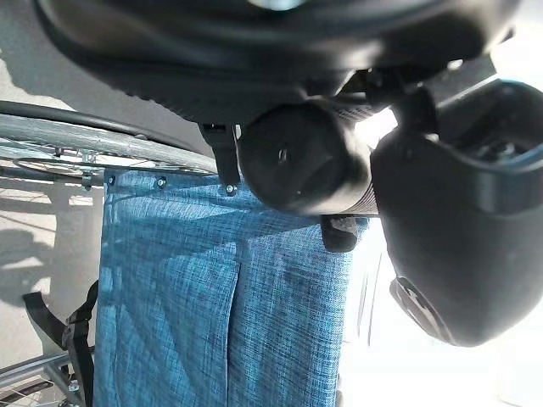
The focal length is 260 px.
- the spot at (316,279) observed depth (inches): 8
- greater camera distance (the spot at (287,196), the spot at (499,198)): spot at (287,196)
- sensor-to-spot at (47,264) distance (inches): 24
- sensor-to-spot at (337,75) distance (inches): 2
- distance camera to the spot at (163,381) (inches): 12
